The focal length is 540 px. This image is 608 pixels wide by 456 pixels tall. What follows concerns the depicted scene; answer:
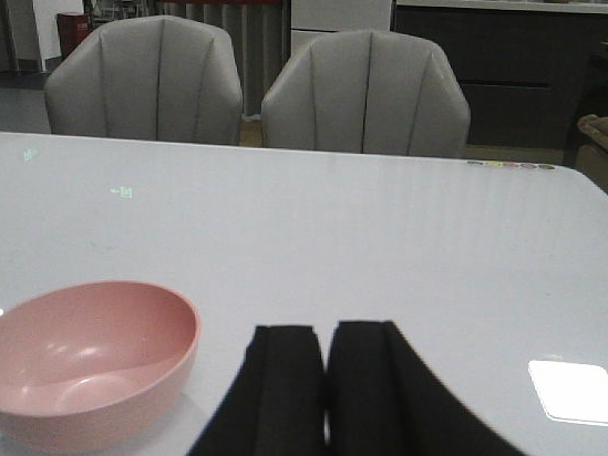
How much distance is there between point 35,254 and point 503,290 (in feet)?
1.516

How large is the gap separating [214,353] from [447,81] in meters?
0.971

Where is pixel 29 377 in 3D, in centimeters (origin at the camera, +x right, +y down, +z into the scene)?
(-17.7, 9.7, 36.0)

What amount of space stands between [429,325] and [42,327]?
0.296 meters

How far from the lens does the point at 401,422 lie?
0.088 meters

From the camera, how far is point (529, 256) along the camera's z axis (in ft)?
1.917

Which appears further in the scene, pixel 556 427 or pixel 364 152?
pixel 364 152

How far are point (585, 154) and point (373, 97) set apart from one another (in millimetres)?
671

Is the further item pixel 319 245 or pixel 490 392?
pixel 319 245

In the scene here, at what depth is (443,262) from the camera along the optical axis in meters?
0.566

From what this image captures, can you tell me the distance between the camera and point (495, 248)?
23.56 inches

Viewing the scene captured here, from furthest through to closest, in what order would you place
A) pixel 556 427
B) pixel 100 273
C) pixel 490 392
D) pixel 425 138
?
pixel 425 138 > pixel 100 273 > pixel 490 392 > pixel 556 427

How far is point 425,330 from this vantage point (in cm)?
45.8

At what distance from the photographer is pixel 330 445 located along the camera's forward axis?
0.281 ft

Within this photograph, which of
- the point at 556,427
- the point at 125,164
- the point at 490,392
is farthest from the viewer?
the point at 125,164

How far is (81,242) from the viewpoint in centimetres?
58.4

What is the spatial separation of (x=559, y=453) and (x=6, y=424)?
0.319 m

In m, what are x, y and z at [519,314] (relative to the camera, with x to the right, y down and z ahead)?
(0.191, 0.077, 0.483)

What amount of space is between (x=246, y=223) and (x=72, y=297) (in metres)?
0.272

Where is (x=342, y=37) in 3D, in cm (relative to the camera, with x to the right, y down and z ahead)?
(9.3, -45.8, 130.0)

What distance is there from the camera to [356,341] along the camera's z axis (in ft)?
0.355

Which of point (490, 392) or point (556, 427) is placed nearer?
point (556, 427)

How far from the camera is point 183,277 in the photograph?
0.523 meters
